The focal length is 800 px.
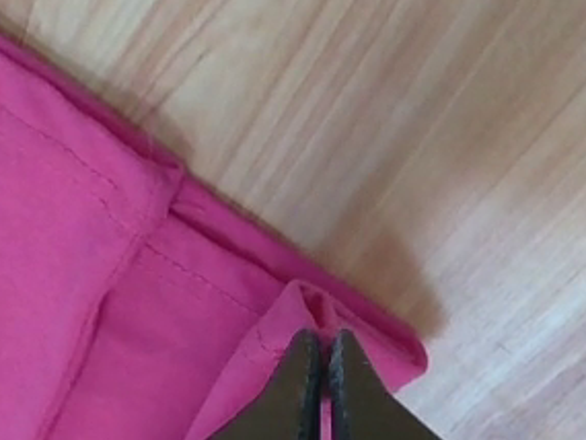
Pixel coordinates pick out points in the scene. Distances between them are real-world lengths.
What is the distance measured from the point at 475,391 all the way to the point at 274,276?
0.059m

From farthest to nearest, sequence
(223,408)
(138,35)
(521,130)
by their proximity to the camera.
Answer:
(223,408) > (138,35) > (521,130)

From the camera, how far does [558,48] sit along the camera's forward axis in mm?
165

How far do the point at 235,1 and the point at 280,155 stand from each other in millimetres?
38

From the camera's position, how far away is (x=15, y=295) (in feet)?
0.780

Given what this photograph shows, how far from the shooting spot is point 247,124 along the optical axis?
19.7 centimetres

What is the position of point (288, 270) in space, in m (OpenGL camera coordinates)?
(-0.001, -0.013, -0.204)

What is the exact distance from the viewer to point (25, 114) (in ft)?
0.681

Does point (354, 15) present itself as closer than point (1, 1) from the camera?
Yes

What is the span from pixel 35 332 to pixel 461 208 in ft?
0.439

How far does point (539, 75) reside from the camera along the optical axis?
0.551 ft

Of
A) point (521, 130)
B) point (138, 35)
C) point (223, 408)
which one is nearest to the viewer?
point (521, 130)

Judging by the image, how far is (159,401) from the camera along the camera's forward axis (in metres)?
0.235

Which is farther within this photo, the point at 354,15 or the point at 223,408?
the point at 223,408

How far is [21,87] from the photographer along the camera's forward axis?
0.206 metres

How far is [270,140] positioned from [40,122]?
6.0cm

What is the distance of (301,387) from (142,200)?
3.95 inches

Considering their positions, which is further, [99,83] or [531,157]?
[99,83]

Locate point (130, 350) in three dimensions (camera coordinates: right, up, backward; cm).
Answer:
(-4.7, -3.8, -23.2)

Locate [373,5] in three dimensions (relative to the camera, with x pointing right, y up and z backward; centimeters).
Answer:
(1.8, 4.7, -17.6)

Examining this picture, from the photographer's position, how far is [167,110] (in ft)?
0.667

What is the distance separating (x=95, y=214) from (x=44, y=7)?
0.054 m

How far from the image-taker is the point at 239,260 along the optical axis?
20.8 cm
